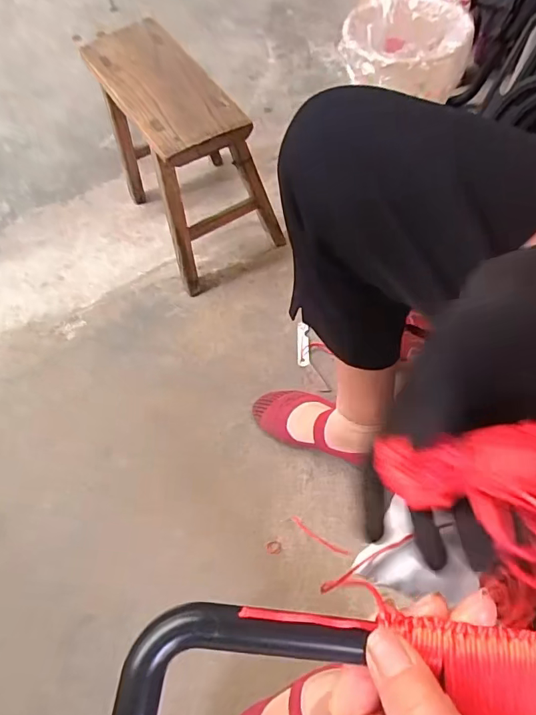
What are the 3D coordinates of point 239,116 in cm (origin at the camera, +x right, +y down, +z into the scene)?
(-3.9, -34.0, 68.1)

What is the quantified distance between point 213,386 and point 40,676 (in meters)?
0.46

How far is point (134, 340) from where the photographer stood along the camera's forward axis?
84.1 centimetres

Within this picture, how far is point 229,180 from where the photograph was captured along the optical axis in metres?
1.02

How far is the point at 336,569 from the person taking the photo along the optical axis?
66.7 centimetres

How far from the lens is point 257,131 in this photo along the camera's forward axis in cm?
103.9

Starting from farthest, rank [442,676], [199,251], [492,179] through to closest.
[199,251] > [492,179] > [442,676]

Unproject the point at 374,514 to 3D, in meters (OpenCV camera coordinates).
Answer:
(0.057, 0.085, 0.248)

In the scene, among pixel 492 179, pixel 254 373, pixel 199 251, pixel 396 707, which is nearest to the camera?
pixel 396 707

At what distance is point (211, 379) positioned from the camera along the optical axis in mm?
798

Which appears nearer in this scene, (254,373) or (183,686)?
(183,686)

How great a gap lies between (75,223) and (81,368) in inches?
14.07

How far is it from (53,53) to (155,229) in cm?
69.9

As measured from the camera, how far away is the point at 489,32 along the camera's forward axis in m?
0.81

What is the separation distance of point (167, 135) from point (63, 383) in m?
0.43

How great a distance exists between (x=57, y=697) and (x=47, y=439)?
0.36 metres

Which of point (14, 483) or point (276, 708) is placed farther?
point (14, 483)

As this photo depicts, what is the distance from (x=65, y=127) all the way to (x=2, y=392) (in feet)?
2.14

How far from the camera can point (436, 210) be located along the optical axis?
41.7 centimetres

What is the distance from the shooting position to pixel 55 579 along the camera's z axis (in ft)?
2.25

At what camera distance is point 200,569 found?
68.5cm

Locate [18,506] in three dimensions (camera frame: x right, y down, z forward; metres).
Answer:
(-0.378, 0.228, 0.738)

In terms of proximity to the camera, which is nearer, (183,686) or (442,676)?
(442,676)
